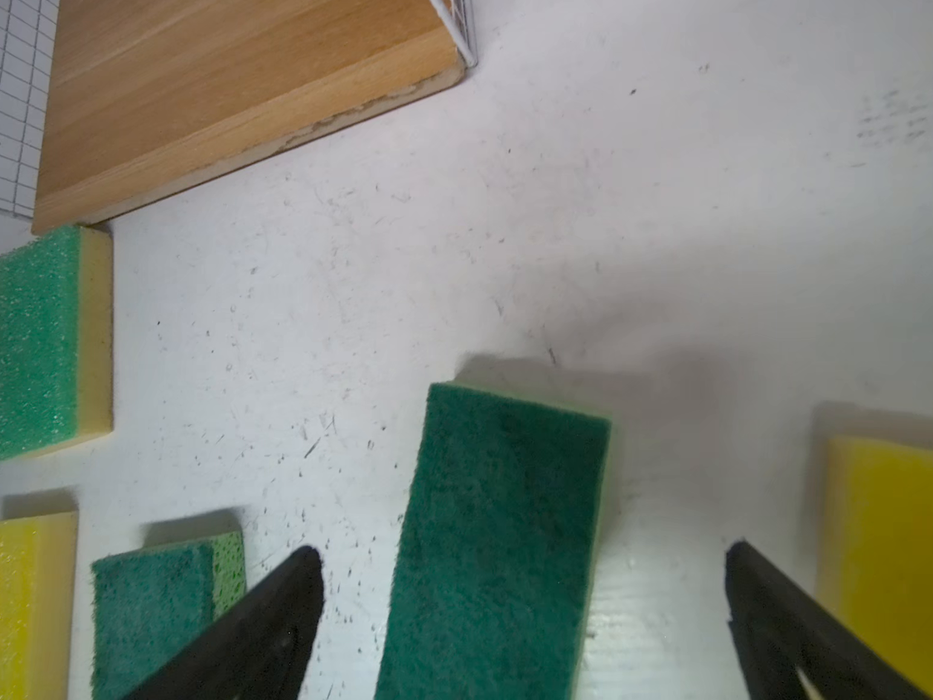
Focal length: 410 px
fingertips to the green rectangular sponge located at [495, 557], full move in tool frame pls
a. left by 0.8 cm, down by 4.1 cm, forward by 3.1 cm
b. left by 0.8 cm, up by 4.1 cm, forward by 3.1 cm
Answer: a. left by 0.8 cm, down by 4.1 cm, forward by 3.1 cm
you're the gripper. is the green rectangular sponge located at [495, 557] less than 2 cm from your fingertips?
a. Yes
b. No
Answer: b. No
